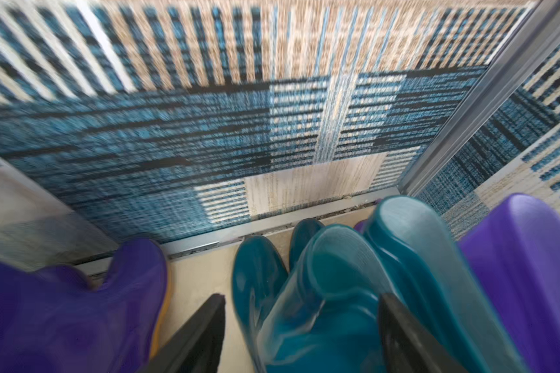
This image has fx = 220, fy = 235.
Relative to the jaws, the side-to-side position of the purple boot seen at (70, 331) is 19.4 cm left.
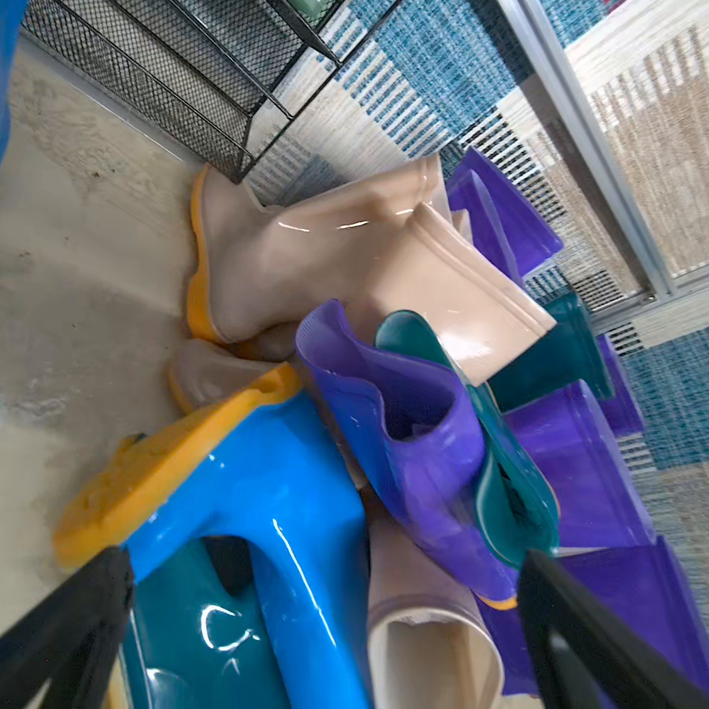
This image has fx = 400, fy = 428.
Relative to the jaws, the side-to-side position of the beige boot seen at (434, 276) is 7.8 cm right.
